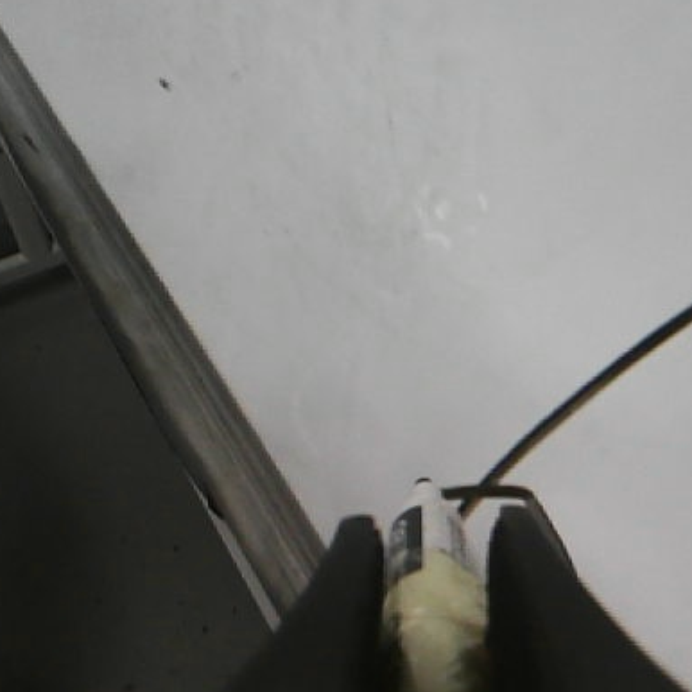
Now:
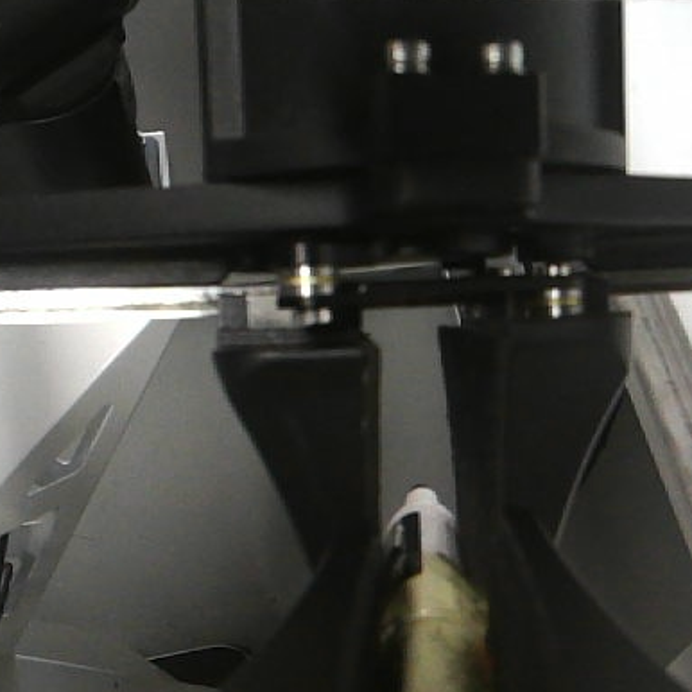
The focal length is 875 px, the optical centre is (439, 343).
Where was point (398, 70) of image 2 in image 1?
moved
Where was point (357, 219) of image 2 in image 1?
moved
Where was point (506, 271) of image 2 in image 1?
out of view
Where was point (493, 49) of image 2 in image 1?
moved
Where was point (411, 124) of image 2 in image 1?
moved
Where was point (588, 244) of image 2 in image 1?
moved
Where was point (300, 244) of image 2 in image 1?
moved
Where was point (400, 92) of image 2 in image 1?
moved
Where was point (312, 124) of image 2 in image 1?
moved
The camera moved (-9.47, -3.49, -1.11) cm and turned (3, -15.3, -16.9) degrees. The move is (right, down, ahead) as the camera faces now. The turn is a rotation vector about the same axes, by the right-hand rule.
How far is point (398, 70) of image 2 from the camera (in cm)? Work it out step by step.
Match in image 1: it moved, so can't triangulate
Depth ≈ 12.0 cm
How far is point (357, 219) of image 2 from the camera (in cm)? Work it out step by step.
Match in image 1: it moved, so can't triangulate
Depth ≈ 12.3 cm
